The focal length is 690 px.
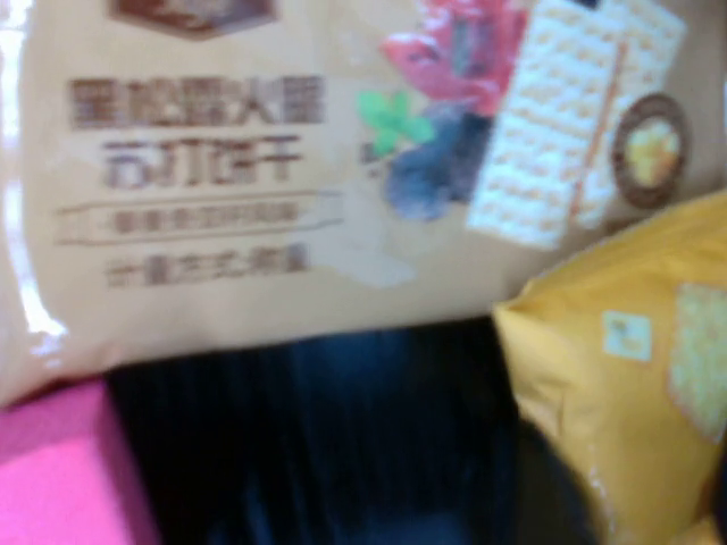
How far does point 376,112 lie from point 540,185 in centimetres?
2.5

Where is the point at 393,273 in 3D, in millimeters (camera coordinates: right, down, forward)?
(4, -2, 86)

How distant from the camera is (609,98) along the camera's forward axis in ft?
0.307

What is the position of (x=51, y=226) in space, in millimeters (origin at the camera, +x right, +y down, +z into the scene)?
(-34, -7, 77)

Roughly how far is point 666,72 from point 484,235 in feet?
0.124

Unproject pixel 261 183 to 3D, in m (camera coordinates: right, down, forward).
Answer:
(-0.011, -0.012, 0.078)

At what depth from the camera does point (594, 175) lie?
95 millimetres

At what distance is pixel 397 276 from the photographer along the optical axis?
86 millimetres

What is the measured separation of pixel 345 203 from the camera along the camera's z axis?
82 millimetres

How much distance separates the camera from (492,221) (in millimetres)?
90

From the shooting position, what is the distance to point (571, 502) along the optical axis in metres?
0.092

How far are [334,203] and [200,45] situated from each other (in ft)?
0.077

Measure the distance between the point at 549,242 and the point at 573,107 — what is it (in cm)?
1.8

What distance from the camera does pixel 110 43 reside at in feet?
0.250

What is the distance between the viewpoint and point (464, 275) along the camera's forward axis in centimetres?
9.0

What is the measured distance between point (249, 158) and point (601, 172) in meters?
0.049

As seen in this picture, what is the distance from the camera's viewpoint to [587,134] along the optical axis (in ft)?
0.305

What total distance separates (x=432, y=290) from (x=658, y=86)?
0.145ft
